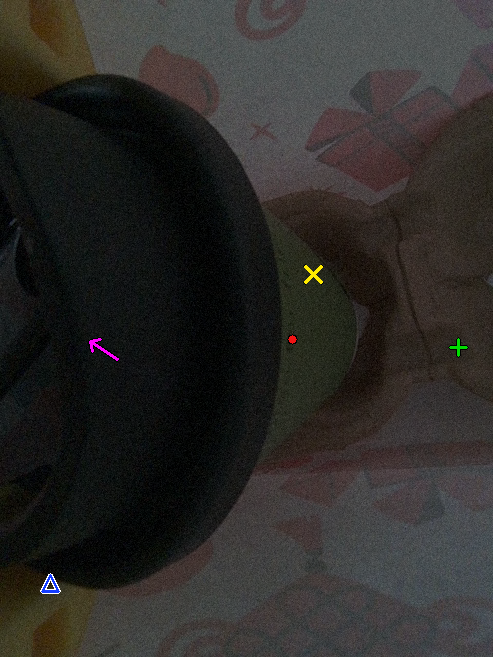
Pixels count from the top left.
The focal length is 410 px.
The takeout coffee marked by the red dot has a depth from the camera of 7cm.
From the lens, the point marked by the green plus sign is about 13cm away.
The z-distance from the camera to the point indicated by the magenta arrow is 5cm.
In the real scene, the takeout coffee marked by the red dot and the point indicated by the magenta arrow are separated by 4cm, point to point.
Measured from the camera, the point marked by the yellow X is 10cm away.
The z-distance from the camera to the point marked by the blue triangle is 6cm.
